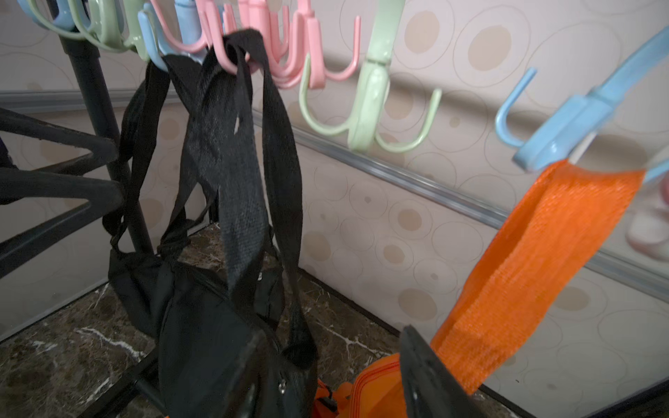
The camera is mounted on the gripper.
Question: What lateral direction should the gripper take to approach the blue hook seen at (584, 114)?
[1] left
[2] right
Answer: 2

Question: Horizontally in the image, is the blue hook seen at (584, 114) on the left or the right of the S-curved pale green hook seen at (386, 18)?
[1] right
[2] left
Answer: 1

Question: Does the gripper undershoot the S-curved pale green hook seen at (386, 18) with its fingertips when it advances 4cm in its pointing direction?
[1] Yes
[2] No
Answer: 1

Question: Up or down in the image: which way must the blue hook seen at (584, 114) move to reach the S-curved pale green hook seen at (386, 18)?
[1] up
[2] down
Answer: 1

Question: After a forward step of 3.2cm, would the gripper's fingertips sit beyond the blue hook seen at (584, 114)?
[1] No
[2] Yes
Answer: 1

